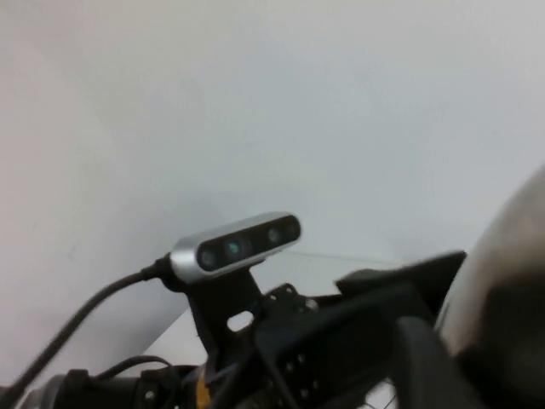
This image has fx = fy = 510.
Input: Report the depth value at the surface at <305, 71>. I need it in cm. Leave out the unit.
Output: 66
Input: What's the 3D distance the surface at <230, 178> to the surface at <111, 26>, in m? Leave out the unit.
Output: 0.32
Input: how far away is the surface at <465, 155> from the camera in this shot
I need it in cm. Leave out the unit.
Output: 59
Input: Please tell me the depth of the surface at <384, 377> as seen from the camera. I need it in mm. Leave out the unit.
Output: 195
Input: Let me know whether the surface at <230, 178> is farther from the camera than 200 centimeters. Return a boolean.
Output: False
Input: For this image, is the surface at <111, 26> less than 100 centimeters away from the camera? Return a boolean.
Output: True
